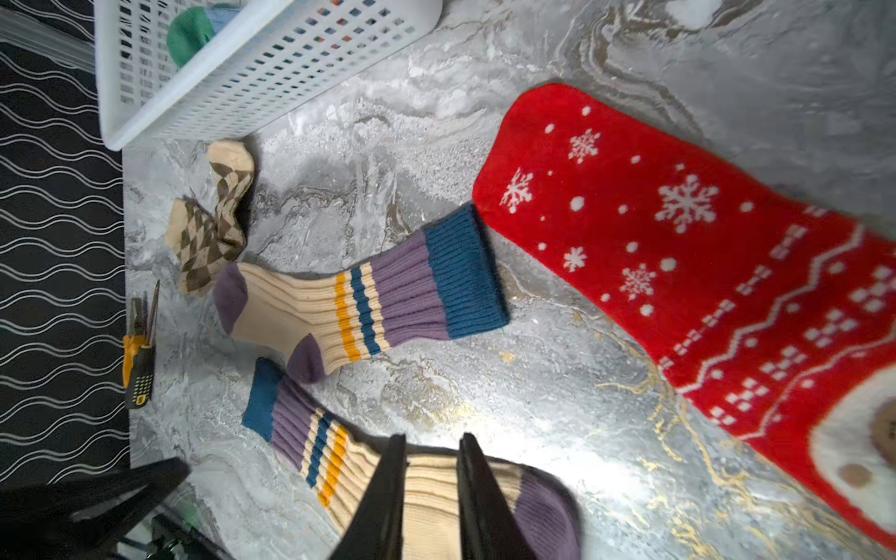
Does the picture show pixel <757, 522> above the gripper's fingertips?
No

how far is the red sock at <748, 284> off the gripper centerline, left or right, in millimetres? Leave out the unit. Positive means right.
127

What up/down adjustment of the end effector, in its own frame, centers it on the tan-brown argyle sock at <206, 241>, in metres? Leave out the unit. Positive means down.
0.042

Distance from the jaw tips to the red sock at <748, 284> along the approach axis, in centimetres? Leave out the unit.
5.2

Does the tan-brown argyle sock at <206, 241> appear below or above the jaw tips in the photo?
Above

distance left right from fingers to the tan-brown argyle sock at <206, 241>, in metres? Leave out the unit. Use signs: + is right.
-0.269

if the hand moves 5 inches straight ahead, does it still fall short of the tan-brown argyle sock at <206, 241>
Yes

